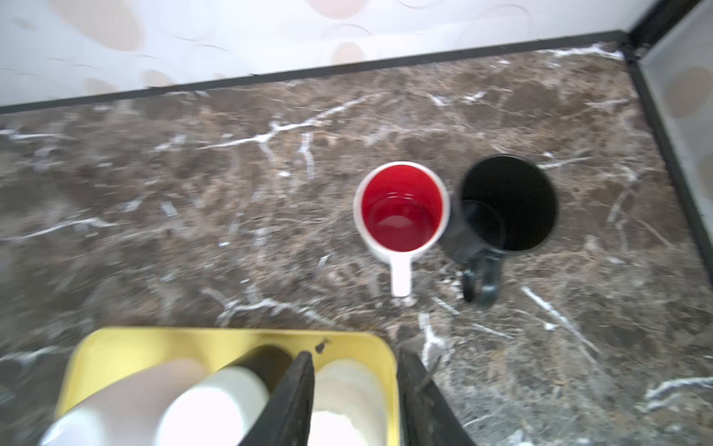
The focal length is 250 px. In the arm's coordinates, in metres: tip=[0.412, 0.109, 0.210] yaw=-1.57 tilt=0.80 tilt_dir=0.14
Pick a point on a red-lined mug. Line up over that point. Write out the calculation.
Red-lined mug: pixel (402, 205)
Spot straight below the gripper: (378, 328)
Offset right in the picture ≈ 0.033 m
Offset up in the picture ≈ 0.131 m
Picture right, in the arm's axes = (cos(yaw), sin(yaw)) = (cos(-1.57), sin(-1.57)) = (0.001, -1.000)
Picture up, in the arm's axes = (-sin(yaw), cos(yaw)) = (1.000, 0.001)
Move = offset right × picture right + offset up × picture up = 0.033 × (0.001, -1.000) + 0.131 × (1.000, 0.001) = (0.131, -0.033) m
Target = tip + move = (0.412, 0.109) + (0.131, -0.033) = (0.543, 0.076) m
Distance to move = √(0.131² + (-0.033)²) = 0.135 m
Lined up before moving (within 0.02 m)? 0.135 ≥ 0.02, so no
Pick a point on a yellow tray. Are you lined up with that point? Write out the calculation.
Yellow tray: pixel (120, 350)
Spot straight below the gripper: (378, 328)
Offset right in the picture ≈ -0.315 m
Offset up in the picture ≈ -0.025 m
Picture right, in the arm's axes = (cos(yaw), sin(yaw)) = (cos(-1.57), sin(-1.57)) = (0.001, -1.000)
Picture up, in the arm's axes = (-sin(yaw), cos(yaw)) = (1.000, 0.001)
Move = offset right × picture right + offset up × picture up = -0.315 × (0.001, -1.000) + (-0.025) × (1.000, 0.001) = (-0.025, 0.315) m
Target = tip + move = (0.412, 0.109) + (-0.025, 0.315) = (0.387, 0.424) m
Distance to move = √((-0.025)² + 0.315²) = 0.316 m
Lined up (within 0.02 m)? 0.316 ≥ 0.02, so no
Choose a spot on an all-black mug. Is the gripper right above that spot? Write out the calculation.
All-black mug: pixel (503, 202)
Spot straight below the gripper: (378, 328)
Offset right in the picture ≈ 0.137 m
Offset up in the picture ≈ 0.119 m
Picture right, in the arm's axes = (cos(yaw), sin(yaw)) = (cos(-1.57), sin(-1.57)) = (0.001, -1.000)
Picture up, in the arm's axes = (-sin(yaw), cos(yaw)) = (1.000, 0.001)
Move = offset right × picture right + offset up × picture up = 0.137 × (0.001, -1.000) + 0.119 × (1.000, 0.001) = (0.119, -0.137) m
Target = tip + move = (0.412, 0.109) + (0.119, -0.137) = (0.531, -0.028) m
Distance to move = √(0.119² + (-0.137)²) = 0.181 m
Lined up (within 0.02 m)? 0.181 ≥ 0.02, so no
